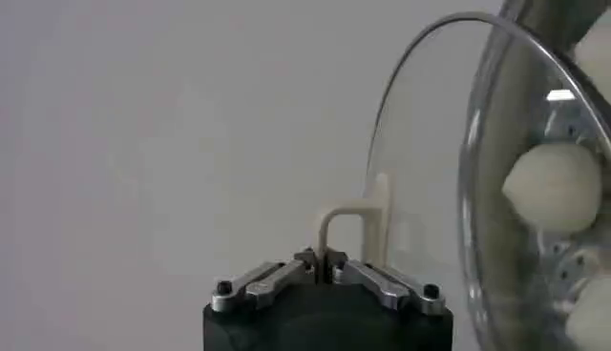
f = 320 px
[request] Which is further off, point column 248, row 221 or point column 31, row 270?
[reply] point column 31, row 270
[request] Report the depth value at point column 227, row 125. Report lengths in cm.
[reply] 52.2
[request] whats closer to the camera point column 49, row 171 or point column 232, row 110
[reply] point column 232, row 110
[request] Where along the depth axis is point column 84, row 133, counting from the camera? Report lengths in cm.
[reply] 57.7
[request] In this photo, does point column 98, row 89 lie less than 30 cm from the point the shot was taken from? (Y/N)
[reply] N.
